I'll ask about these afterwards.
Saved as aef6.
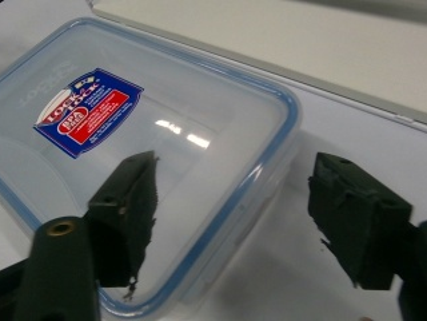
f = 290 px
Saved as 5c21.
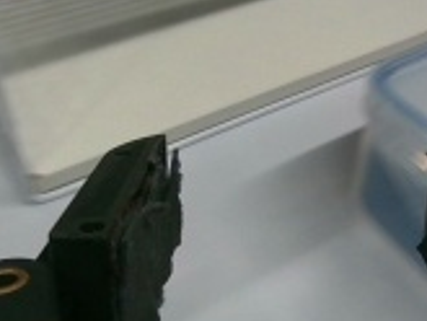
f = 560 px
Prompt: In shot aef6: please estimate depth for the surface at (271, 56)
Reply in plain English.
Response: Measured from the camera, the surface at (271, 56) is 230mm away.

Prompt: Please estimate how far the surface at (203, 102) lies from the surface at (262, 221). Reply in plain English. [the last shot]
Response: The segment joining the surface at (203, 102) and the surface at (262, 221) has a length of 72mm.

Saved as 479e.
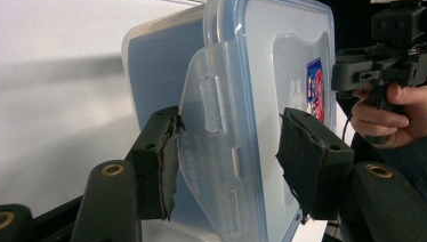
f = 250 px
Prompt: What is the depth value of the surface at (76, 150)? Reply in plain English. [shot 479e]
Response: The surface at (76, 150) appears at a camera distance of 133mm.

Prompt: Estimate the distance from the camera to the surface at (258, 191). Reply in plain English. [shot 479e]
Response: From where the picture was taken, the surface at (258, 191) is about 97mm away.

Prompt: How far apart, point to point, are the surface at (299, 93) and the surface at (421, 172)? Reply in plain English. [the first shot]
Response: distance from the surface at (299, 93) to the surface at (421, 172) is roughly 95mm

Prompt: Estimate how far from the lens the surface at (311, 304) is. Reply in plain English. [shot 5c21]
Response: The surface at (311, 304) lies at roughly 213mm from the camera.

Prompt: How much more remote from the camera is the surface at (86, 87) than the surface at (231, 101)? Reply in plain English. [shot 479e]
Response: From the viewpoint, the surface at (86, 87) is farther than the surface at (231, 101) by approximately 63mm.

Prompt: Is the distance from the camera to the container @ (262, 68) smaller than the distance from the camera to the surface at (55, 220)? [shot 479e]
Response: No.

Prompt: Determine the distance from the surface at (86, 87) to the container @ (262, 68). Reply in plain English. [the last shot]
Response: The straight-line distance between the surface at (86, 87) and the container @ (262, 68) is 113mm.

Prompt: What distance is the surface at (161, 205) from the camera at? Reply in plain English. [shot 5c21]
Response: From the lens, the surface at (161, 205) is about 93mm away.

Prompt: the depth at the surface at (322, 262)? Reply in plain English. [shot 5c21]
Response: The surface at (322, 262) lies at roughly 227mm from the camera.

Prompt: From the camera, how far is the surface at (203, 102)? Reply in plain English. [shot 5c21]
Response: Looking through the camera, the surface at (203, 102) is about 281mm away.

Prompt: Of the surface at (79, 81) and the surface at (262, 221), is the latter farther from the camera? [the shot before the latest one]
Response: No.

